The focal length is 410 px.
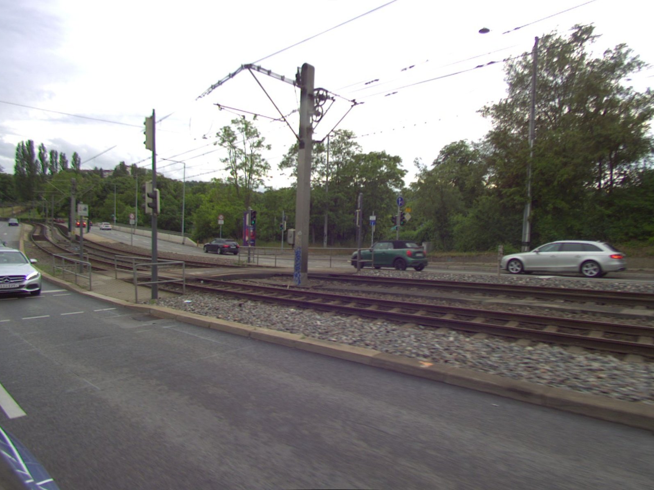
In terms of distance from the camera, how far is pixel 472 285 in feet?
40.4

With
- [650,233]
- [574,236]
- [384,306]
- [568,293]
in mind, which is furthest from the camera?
[574,236]

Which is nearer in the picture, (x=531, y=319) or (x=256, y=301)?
(x=531, y=319)

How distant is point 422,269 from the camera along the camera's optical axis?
17377mm

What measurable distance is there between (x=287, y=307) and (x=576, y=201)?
20.5m

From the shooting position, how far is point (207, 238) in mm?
52298

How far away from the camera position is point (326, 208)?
46166 millimetres

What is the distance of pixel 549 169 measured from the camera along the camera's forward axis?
68.8ft

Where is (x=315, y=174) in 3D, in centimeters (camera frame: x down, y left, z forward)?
(-768, 121, 4534)

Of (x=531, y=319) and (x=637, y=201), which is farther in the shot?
(x=637, y=201)

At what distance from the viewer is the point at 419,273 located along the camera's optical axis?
682 inches

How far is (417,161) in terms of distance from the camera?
1081 inches

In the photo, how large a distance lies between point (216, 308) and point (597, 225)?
762 inches

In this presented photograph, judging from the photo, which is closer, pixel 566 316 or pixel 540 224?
pixel 566 316

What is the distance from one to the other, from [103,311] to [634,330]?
11.3m

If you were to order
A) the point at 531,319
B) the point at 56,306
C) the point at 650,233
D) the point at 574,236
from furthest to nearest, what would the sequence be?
the point at 574,236
the point at 650,233
the point at 56,306
the point at 531,319

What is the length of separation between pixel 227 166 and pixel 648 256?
145ft

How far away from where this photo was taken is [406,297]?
10.5 metres

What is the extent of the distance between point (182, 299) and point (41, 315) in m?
3.24

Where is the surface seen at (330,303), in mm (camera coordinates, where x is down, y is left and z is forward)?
(1504, -89, 10736)

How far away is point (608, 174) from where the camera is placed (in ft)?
67.4

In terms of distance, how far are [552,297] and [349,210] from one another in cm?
4261

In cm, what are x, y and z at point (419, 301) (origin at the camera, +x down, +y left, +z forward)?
(137, -231, 1008)
